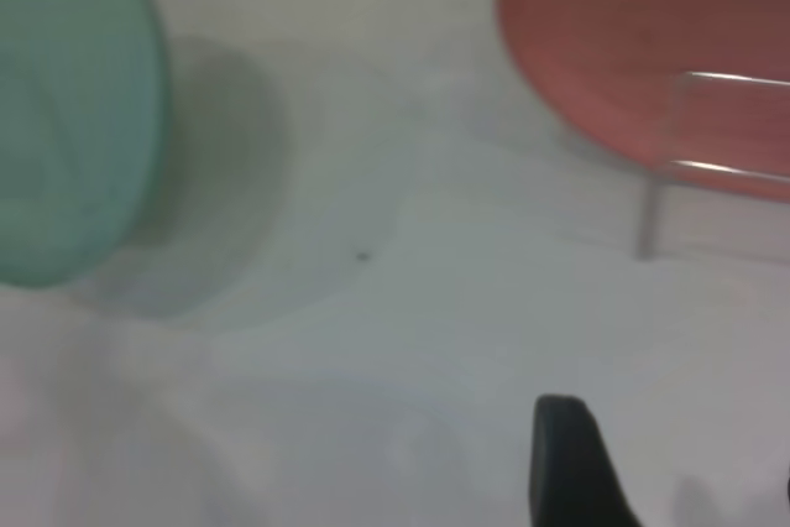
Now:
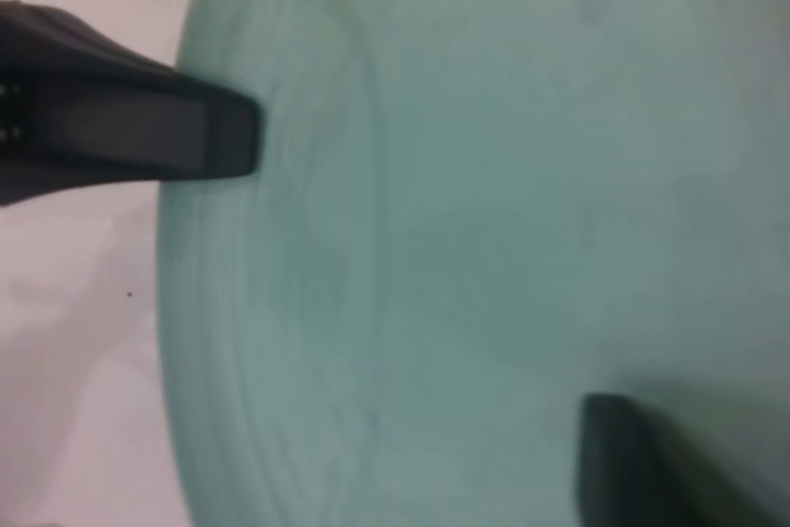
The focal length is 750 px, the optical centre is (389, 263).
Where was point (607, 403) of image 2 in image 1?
on the gripper
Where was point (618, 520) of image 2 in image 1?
on the gripper
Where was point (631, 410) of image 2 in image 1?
on the gripper
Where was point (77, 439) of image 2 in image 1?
out of view
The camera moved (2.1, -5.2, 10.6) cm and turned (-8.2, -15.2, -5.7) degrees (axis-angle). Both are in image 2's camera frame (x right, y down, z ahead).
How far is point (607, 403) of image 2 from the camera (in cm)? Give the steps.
In image 1: it moves with the camera, so can't triangulate
Depth by eye ~ 11.9 cm
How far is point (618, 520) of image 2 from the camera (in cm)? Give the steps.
In image 1: it moves with the camera, so can't triangulate
Depth by eye ~ 8.9 cm
